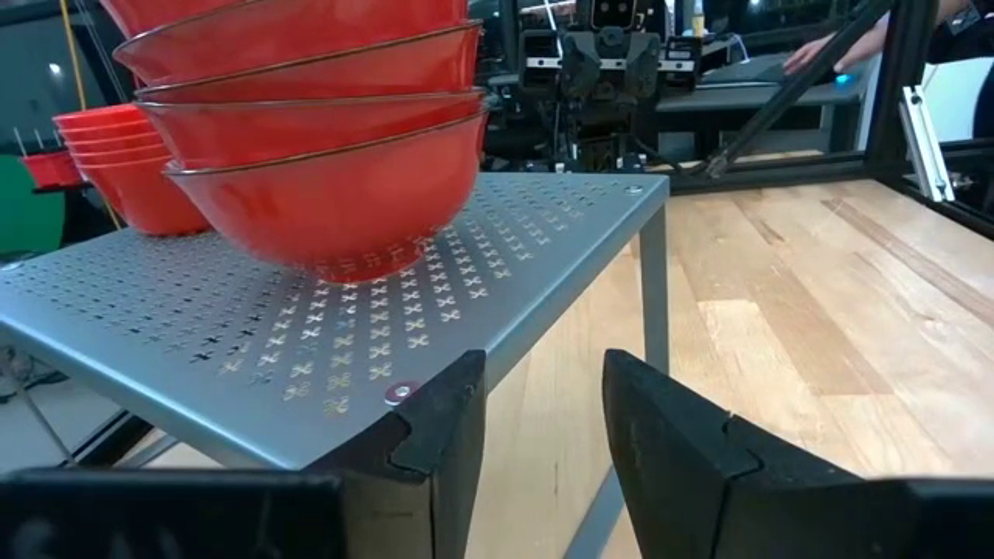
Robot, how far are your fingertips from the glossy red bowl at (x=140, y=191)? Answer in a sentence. The glossy red bowl at (x=140, y=191) lies roughly 28.0 cm from the fingertips.
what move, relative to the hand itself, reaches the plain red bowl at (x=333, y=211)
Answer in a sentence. The end effector reaches the plain red bowl at (x=333, y=211) with its fingertips after moving 6.9 cm left, 1.9 cm up and 7.4 cm forward.
